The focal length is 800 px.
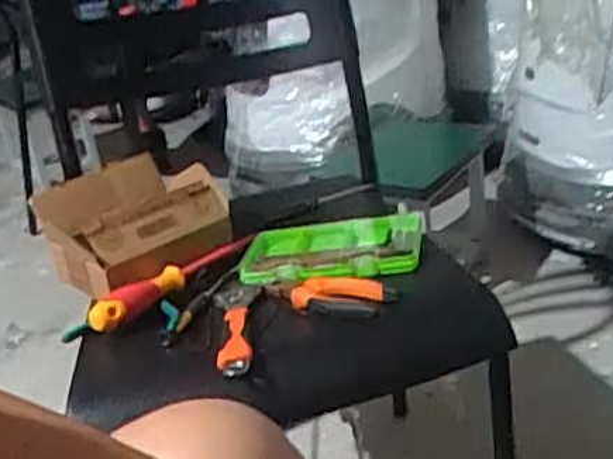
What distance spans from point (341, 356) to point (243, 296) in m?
0.137

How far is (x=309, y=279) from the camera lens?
2.560 feet

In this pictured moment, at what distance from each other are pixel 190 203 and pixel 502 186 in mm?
1132

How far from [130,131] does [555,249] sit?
4.477ft

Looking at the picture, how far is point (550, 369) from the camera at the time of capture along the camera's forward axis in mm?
1337

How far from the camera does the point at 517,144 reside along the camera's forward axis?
69.82 inches

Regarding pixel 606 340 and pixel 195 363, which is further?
pixel 606 340

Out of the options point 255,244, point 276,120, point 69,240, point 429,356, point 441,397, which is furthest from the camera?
point 276,120

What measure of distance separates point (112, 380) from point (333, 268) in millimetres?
240

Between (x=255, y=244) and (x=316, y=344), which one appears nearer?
(x=316, y=344)

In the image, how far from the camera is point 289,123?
6.263ft

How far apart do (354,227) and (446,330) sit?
22.5 centimetres

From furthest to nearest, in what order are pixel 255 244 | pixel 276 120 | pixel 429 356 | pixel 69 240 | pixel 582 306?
1. pixel 276 120
2. pixel 582 306
3. pixel 255 244
4. pixel 69 240
5. pixel 429 356

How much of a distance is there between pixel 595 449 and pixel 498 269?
71.1 cm

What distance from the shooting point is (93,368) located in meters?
0.766

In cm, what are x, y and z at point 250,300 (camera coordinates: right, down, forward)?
(-5.6, 7.1, 79.3)

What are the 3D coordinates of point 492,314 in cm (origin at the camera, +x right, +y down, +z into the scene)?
(17.3, 7.9, 73.4)

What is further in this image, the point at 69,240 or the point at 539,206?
the point at 539,206

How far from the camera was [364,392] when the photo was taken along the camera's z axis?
680 mm

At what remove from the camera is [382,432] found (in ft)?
4.140

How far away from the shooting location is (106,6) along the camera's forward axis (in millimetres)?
1696

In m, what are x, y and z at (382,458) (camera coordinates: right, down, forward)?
(0.123, 0.369, 1.279)

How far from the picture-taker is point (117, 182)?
0.941m
